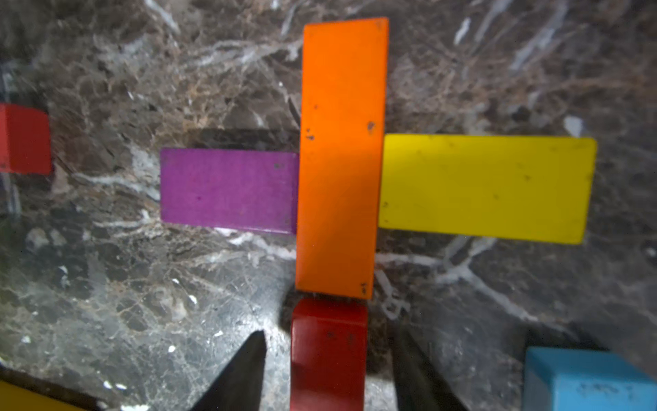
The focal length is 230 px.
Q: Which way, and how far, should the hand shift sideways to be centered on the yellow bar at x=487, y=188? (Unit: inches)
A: 2.0in right
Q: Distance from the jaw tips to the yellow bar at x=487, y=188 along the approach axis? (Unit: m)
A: 0.006m
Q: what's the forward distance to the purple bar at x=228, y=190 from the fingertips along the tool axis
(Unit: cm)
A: 2.0cm
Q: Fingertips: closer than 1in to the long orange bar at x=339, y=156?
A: no
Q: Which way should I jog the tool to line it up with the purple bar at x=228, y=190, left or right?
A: left
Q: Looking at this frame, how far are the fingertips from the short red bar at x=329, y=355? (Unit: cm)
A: 0.9cm
